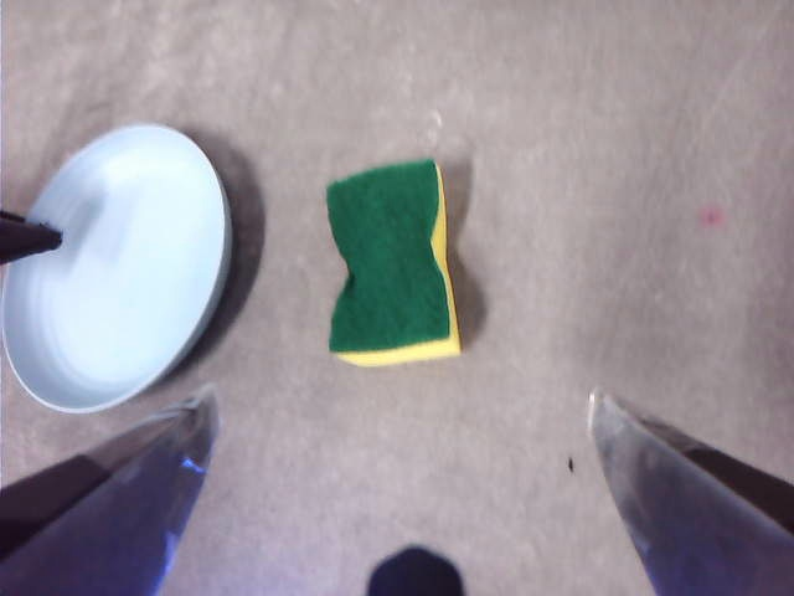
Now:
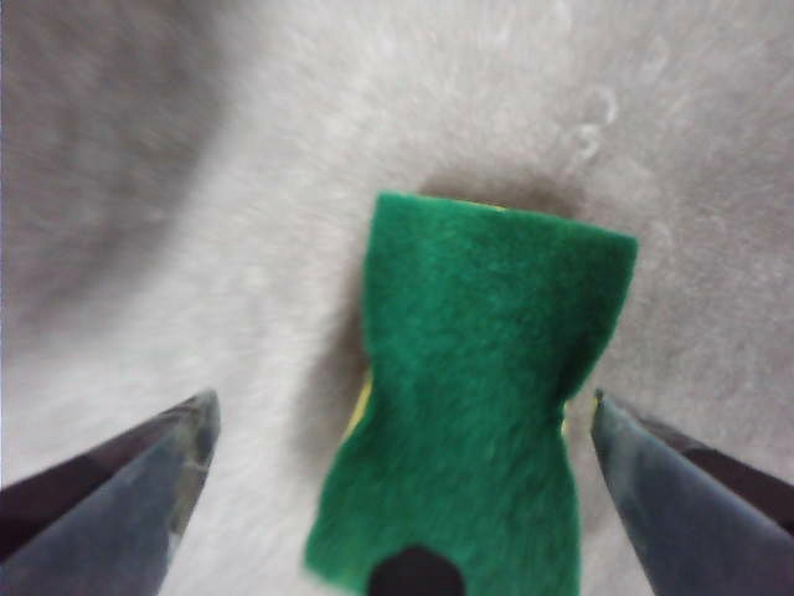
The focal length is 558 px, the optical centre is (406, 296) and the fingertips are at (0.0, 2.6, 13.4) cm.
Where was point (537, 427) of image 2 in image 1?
[420, 254]
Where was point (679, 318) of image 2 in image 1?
[495, 197]
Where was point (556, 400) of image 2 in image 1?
[423, 238]
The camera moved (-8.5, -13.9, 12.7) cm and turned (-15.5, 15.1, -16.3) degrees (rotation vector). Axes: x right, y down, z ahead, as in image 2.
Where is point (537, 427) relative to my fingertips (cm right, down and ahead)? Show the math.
Same point in image 1: (420, 254)
Lens distortion: small
With the camera's turn undone = (420, 254) rotated by (15.5, -15.1, 16.3) degrees = (303, 77)
Shift in y = 77 - 427 = -350 px
Pixels from centre = 77 - 296 = -219 px
Depth = (focal length * move down - pixels from centre * move ahead) / shift = (558 * (-13.9) - (-219) * 12.7) / (-350) = (-7756.2 - (-2781.3)) / (-350) = -4974.9 / (-350) = 14.2 cm
Right of the camera = (x - centre x) * depth / focal length = (537 - 406) * 14.2 / 558 = 3.3 cm
Down from the camera = (y - centre y) * depth / focal length = (427 - 296) * 14.2 / 558 = 3.3 cm
Offset = (right, down, depth) - fingertips = (3.3, 3.3, 14.2) - (0.0, 2.6, 13.4) = (3.3, 0.7, 0.8) cm
Is that point where the fingertips would close? maybe
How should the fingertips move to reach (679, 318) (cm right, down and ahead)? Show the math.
Same point in image 1: (495, 197)
Lens distortion: small
With the camera's turn undone = (495, 197) rotated by (15.5, -15.1, 16.3) degrees = (398, 44)
Shift in x = 398 - 679 = -281 px
Pixels from centre = 398 - 406 = -8 px
Depth = (focal length * move right - pixels from centre * move ahead) / shift = (558 * (-8.5) - (-8) * 12.7) / (-281) = (-4743 - (-101.6)) / (-281) = -4641.4 / (-281) = 16.5 cm
Right of the camera = (x - centre x) * depth / focal length = (679 - 406) * 16.5 / 558 = 8.1 cm
Down from the camera = (y - centre y) * depth / focal length = (318 - 296) * 16.5 / 558 = 0.7 cm
Offset = (right, down, depth) - fingertips = (8.1, 0.7, 16.5) - (0.0, 2.6, 13.4) = (8.1, -1.9, 3.1) cm
Is that point where the fingertips would close? no
